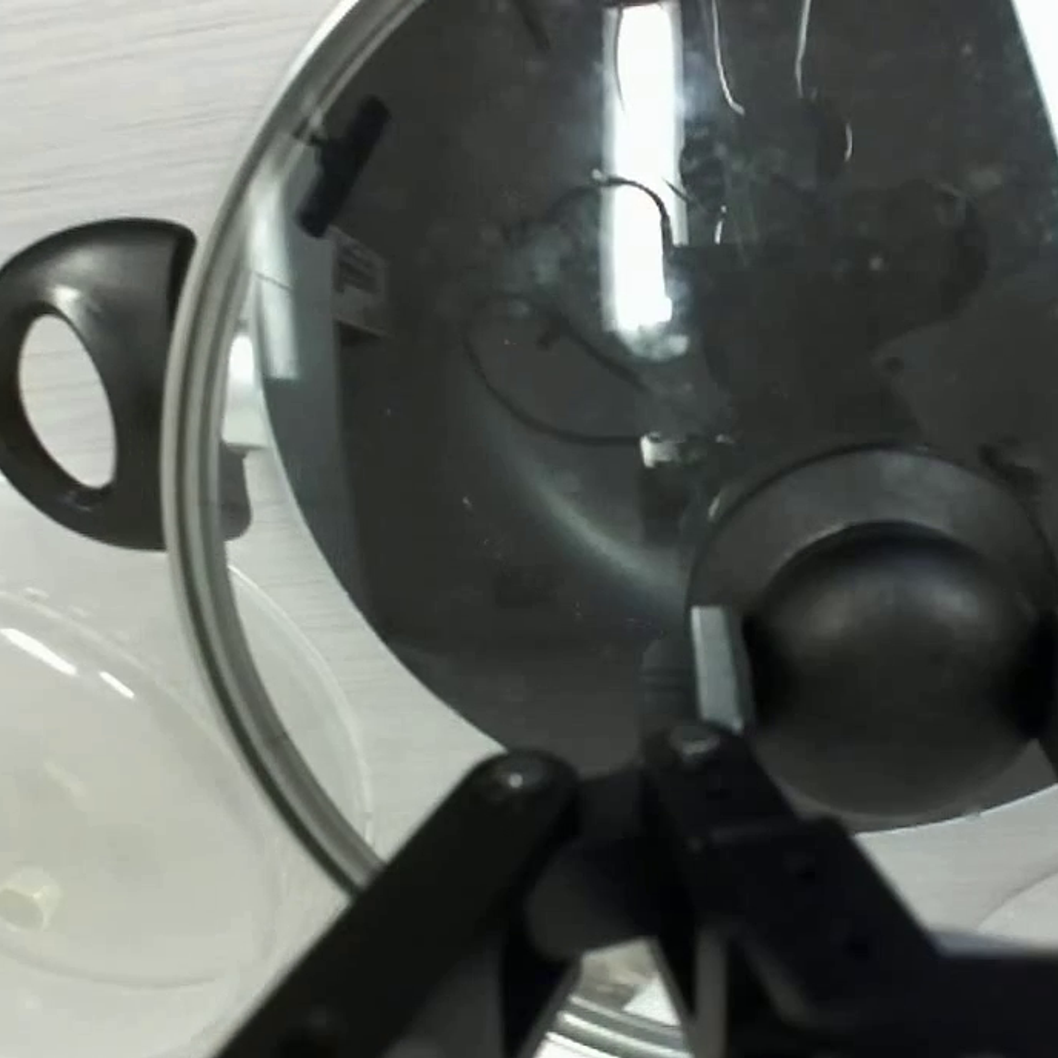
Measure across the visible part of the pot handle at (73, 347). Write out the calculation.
Actual size ≈ 7.3 cm
Opposite edges: (56, 522), (86, 225)
Size in pixels = √((86 − 56)² + (522 − 225)²) = 299 px
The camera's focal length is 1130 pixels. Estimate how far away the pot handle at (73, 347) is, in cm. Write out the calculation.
Depth = focal length × actual size ÷ size in pixels = 1130 × 7.3 ÷ 299 = 27.6 cm
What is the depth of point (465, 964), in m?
0.092
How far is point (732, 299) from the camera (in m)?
0.206
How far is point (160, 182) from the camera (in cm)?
34.3
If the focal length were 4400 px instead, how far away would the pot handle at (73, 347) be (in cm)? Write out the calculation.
Depth = focal length × actual size ÷ size in pixels = 4400 × 7.3 ÷ 299 = 107.4 cm
